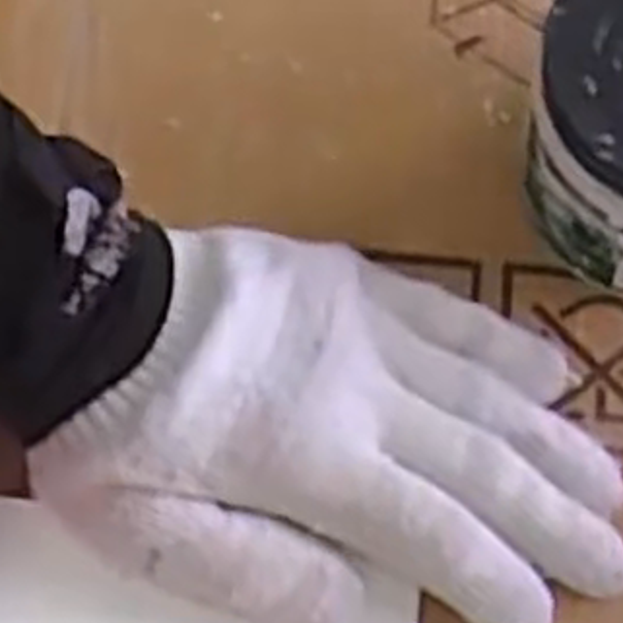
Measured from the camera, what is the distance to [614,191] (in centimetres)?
35.2

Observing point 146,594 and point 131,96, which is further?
point 131,96

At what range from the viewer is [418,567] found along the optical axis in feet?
1.179

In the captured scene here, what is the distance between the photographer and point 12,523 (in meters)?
0.381

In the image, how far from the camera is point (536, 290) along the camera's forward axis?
411mm

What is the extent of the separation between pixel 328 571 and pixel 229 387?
0.175ft

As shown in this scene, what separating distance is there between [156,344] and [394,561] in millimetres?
83

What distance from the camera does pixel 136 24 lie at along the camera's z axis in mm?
447

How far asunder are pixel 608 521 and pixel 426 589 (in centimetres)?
5.5

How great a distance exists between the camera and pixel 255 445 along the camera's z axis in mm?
349

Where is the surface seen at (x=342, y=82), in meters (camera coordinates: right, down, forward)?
(0.010, -0.072, 0.438)

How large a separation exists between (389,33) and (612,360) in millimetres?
126

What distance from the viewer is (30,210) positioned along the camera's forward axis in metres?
0.338

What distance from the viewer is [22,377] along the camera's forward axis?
1.180ft

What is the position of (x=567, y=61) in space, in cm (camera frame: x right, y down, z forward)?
(6.5, -6.4, 35.2)

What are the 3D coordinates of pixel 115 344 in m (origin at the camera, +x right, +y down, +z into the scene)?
(-0.049, 0.008, 0.360)

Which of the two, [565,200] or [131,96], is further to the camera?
[131,96]

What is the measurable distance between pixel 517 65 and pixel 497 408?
0.117 metres

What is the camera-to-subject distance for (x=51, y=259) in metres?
0.346

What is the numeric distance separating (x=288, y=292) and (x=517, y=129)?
0.101 m
